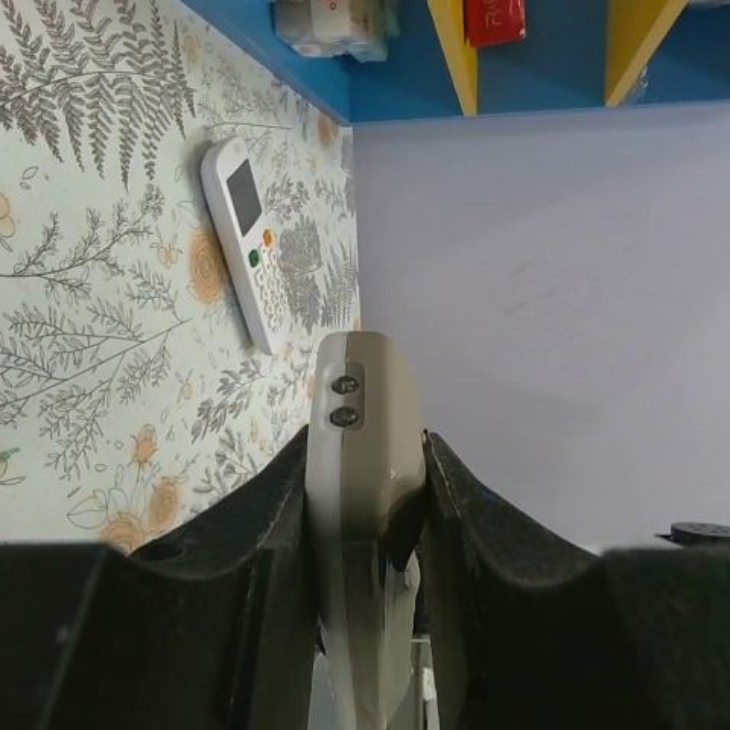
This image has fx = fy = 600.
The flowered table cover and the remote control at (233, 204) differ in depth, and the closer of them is the flowered table cover.
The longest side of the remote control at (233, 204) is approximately 5.5 inches.
